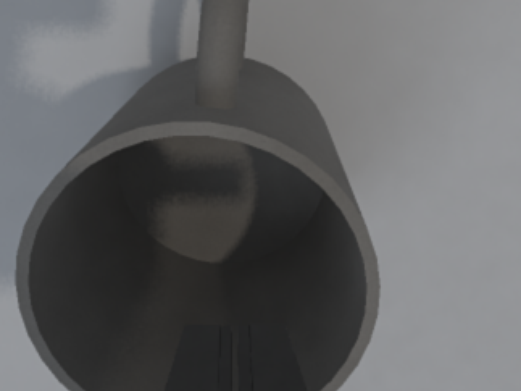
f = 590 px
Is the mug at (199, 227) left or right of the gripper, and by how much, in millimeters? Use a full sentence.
The horizontal offset in the image from the tool tip to the mug at (199, 227) is 13mm to the left.

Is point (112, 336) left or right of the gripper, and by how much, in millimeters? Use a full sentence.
The horizontal offset in the image from the tool tip to point (112, 336) is 35mm to the left.

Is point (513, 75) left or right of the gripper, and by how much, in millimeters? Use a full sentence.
The horizontal offset in the image from the tool tip to point (513, 75) is 100mm to the right.

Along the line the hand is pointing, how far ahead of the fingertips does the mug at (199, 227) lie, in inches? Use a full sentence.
Looking down the gripper's axis, the fingertips are behind the mug at (199, 227) by 5.1in.

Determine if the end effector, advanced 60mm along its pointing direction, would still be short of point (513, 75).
yes

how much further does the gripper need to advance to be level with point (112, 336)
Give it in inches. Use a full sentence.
Projected onto the approach axis, the distance from the fingertips to point (112, 336) comes to 2.6in.

